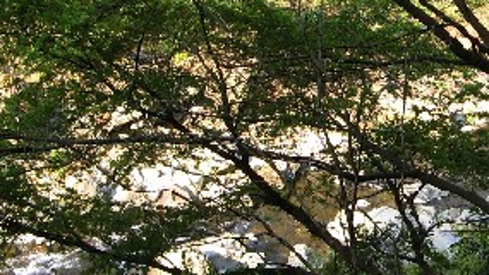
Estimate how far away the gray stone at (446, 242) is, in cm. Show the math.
Opposite edges: (453, 231), (436, 250)
Actual span ~ 29.3 cm
Span in the image = sqrt((453 - 436)**2 + (250 - 231)**2) = 25 px
Focal length ~ 900 px
Distance from the camera = focal length * actual span / span in the image = 900 * 29.3 / 25 = 1054.8 cm
